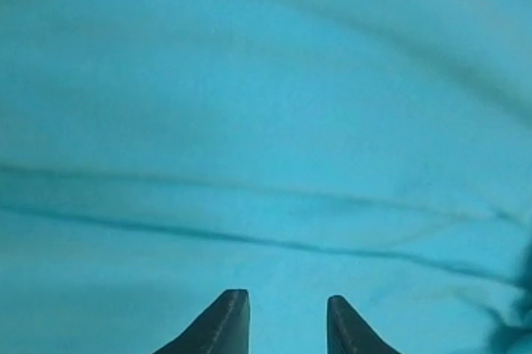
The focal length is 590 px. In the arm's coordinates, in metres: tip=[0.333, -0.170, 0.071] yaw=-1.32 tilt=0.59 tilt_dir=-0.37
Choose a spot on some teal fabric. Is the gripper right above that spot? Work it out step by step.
Teal fabric: at (121, 95)
Where the gripper would land: (221, 225)
Gap right in the image ~ -0.029 m
Gap up in the image ~ 0.045 m
Image right, in the arm's axes = (cos(yaw), sin(yaw)) = (cos(-1.32), sin(-1.32)) = (0.248, -0.969)
Image up, in the arm's axes = (-sin(yaw), cos(yaw)) = (0.969, 0.248)
Move = gap right * image right + gap up * image up = -0.029 * (0.248, -0.969) + 0.045 * (0.969, 0.248) = (0.036, 0.039) m
Target = tip + move = (0.333, -0.170) + (0.036, 0.039) = (0.369, -0.131) m
Length of the move = sqrt(0.036**2 + 0.039**2) = 0.053 m
Lined up (within 0.02 m)? 0.053 >= 0.02, so no
